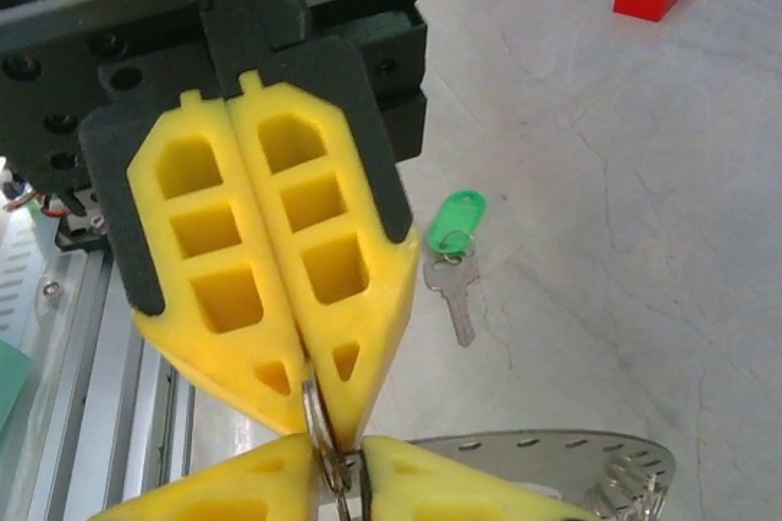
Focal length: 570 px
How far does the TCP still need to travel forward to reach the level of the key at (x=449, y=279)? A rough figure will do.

19 centimetres

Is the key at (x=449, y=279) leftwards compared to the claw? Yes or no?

no

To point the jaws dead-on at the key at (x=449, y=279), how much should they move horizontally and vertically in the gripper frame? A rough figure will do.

6 centimetres right, 7 centimetres down

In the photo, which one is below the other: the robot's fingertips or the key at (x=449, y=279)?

the robot's fingertips

